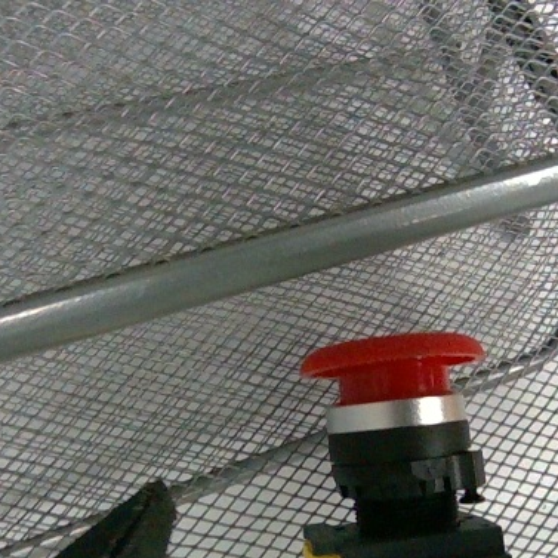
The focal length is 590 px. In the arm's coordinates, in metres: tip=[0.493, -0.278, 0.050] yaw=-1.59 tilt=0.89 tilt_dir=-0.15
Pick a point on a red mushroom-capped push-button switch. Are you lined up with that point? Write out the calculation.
Red mushroom-capped push-button switch: pixel (406, 446)
Where the gripper would land if it went straight down: (380, 498)
Error right in the image ≈ 0.004 m
Error up in the image ≈ 0.009 m
Image right, in the arm's axes = (cos(yaw), sin(yaw)) = (cos(-1.59), sin(-1.59)) = (-0.019, -1.000)
Image up, in the arm's axes = (-sin(yaw), cos(yaw)) = (1.000, -0.019)
Move = error right · image right + error up · image up = 0.004 · (-0.019, -1.000) + 0.009 · (1.000, -0.019) = (0.009, -0.004) m
New position = tip + move = (0.493, -0.278) + (0.009, -0.004) = (0.502, -0.282) m
Distance to move = √(0.009² + (-0.004)²) = 0.010 m
Lined up (within 0.02 m)? 0.010 < 0.02, so yes
